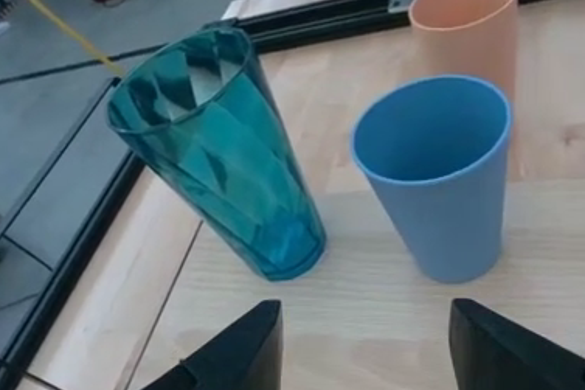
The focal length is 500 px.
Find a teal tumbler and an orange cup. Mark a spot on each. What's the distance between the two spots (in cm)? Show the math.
Teal tumbler: pixel (188, 118), depth ≈ 24.3 cm
Orange cup: pixel (464, 10), depth ≈ 39.3 cm
Difference across the image ≈ 21.5 cm
Depth difference = 39.3 - 24.3 = 15.0 cm
Total distance = sqrt(difference across the image^2 + depth difference^2) = sqrt(21.5^2 + 15.0^2) = 26.2 cm
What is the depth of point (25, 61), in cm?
364.3
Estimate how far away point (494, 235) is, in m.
0.287
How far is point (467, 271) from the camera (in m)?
0.302
